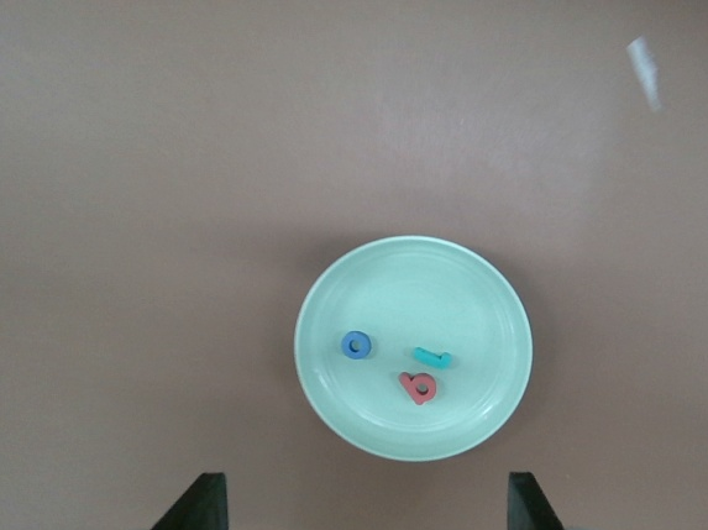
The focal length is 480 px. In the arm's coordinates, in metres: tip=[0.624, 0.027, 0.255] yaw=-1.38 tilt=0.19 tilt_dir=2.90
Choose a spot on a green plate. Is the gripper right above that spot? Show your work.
Green plate: pixel (426, 293)
Where the gripper would land: (410, 297)
Error right in the image ~ 0.014 m
Error up in the image ~ 0.004 m
Image right, in the arm's axes = (cos(yaw), sin(yaw)) = (cos(-1.38), sin(-1.38)) = (0.190, -0.982)
Image up, in the arm's axes = (-sin(yaw), cos(yaw)) = (0.982, 0.190)
Move = error right * image right + error up * image up = 0.014 * (0.190, -0.982) + 0.004 * (0.982, 0.190) = (0.007, -0.013) m
New position = tip + move = (0.624, 0.027) + (0.007, -0.013) = (0.631, 0.014) m
Length of the move = sqrt(0.007**2 + (-0.013)**2) = 0.015 m
Lined up (within 0.02 m)? 0.015 < 0.02, so yes
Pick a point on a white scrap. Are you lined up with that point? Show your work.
White scrap: pixel (640, 56)
Where the gripper would land: (410, 297)
Error right in the image ~ 0.178 m
Error up in the image ~ 0.187 m
Image right, in the arm's axes = (cos(yaw), sin(yaw)) = (cos(-1.38), sin(-1.38)) = (0.190, -0.982)
Image up, in the arm's axes = (-sin(yaw), cos(yaw)) = (0.982, 0.190)
Move = error right * image right + error up * image up = 0.178 * (0.190, -0.982) + 0.187 * (0.982, 0.190) = (0.217, -0.139) m
New position = tip + move = (0.624, 0.027) + (0.217, -0.139) = (0.841, -0.112) m
Length of the move = sqrt(0.217**2 + (-0.139)**2) = 0.258 m
Lined up (within 0.02 m)? 0.258 >= 0.02, so no
